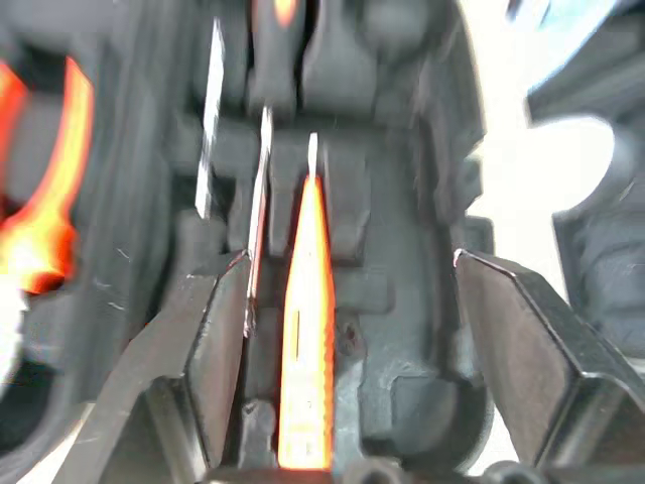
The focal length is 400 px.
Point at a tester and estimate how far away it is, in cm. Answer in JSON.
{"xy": [305, 322], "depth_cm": 14.5}
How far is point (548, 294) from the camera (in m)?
0.077
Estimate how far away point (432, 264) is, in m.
0.182
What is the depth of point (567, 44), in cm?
64.3
